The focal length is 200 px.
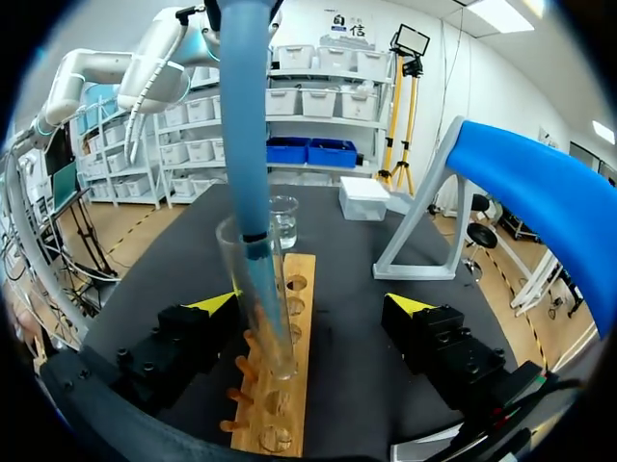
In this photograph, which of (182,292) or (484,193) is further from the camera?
(484,193)

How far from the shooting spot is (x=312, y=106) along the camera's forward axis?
140.7 cm

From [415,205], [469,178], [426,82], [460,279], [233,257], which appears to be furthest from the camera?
[426,82]

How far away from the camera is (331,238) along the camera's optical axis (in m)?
0.416

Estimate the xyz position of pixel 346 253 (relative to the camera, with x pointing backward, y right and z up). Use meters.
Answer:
(-0.376, 0.064, -0.054)

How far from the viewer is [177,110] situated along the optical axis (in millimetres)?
1491

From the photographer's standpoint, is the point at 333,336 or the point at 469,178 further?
the point at 333,336

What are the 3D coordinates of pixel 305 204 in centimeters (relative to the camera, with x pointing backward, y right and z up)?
(-54.2, -2.0, 5.4)

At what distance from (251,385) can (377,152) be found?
2.192m

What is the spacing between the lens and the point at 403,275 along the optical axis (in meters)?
0.311

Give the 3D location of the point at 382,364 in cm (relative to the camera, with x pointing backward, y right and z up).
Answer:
(-19.2, 8.4, -16.8)

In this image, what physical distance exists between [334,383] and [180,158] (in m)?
2.318

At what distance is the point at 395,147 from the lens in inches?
80.38

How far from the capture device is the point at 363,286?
305 millimetres

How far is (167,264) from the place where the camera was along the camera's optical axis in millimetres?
311

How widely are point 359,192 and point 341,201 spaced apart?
82 millimetres

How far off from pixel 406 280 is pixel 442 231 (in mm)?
2035

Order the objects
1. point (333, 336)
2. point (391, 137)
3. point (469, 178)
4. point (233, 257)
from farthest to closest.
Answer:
1. point (391, 137)
2. point (333, 336)
3. point (469, 178)
4. point (233, 257)

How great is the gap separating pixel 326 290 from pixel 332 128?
6.960 ft

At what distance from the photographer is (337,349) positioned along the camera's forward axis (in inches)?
8.39

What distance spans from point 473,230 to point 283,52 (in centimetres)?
209.2

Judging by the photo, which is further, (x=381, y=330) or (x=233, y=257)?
(x=381, y=330)

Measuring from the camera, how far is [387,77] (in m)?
1.276
